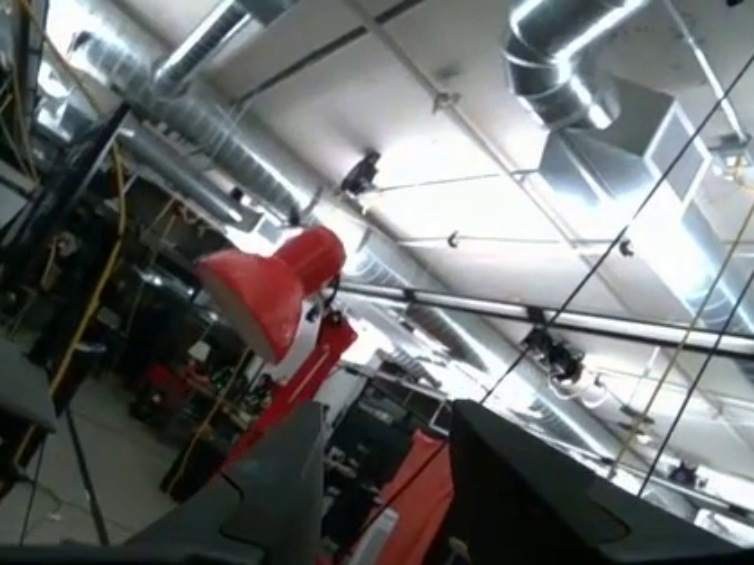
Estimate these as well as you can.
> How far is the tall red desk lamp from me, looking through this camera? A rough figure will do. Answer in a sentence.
It's about 505 millimetres away.
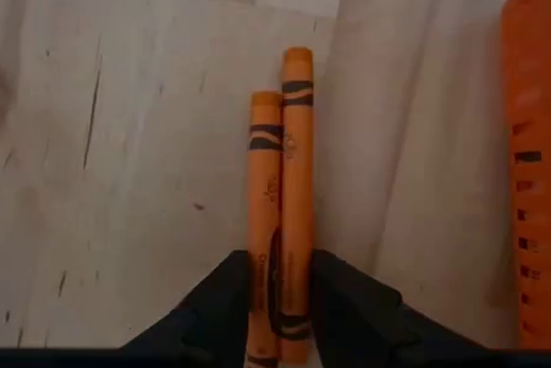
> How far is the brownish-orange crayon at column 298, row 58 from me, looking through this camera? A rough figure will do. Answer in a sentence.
It's about 96 millimetres away.
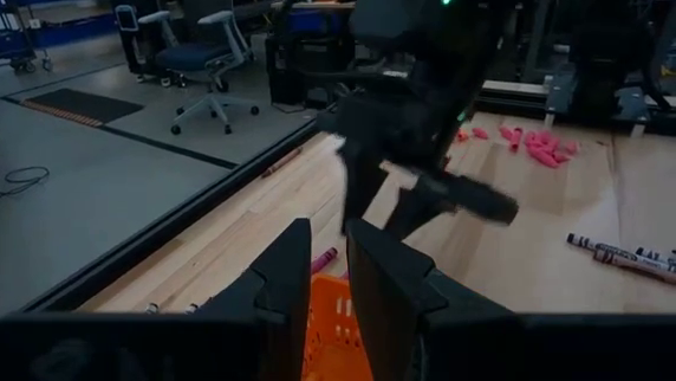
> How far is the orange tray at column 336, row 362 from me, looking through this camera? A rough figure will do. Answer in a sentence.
It's about 266 millimetres away.
